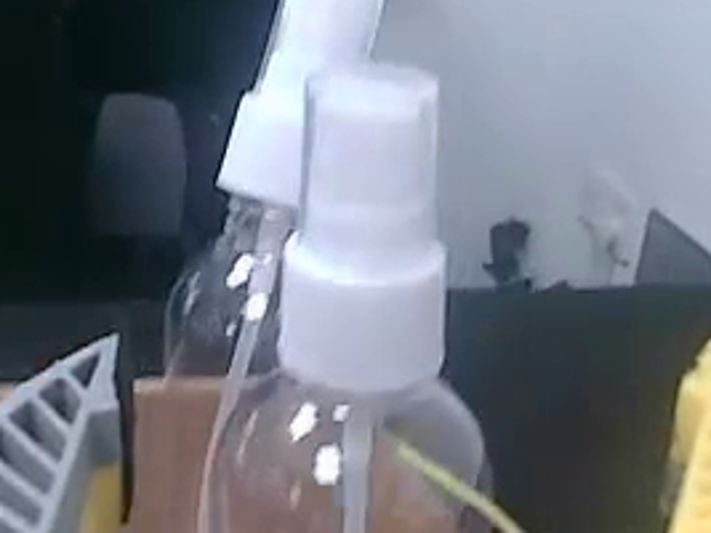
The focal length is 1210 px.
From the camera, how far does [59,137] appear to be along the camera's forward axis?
23.88 inches

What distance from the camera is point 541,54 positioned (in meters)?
1.594

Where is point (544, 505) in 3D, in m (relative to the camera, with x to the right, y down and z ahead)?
(0.053, 0.066, 0.355)

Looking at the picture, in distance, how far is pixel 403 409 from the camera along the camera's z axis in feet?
0.600

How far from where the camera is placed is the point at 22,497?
0.330ft

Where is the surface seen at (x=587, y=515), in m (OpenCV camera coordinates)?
(0.064, 0.069, 0.353)

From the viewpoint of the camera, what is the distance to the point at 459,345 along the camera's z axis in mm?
440

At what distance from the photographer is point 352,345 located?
0.586ft

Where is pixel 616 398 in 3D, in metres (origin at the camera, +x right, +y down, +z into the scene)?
(0.086, 0.043, 0.418)

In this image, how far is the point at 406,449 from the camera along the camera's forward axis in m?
0.183

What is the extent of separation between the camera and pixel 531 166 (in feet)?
5.435

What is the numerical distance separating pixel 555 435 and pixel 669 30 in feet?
3.427

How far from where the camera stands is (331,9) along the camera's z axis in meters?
0.212

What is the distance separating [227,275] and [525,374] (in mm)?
211

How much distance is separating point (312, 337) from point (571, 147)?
4.850ft

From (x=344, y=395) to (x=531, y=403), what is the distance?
0.236 meters
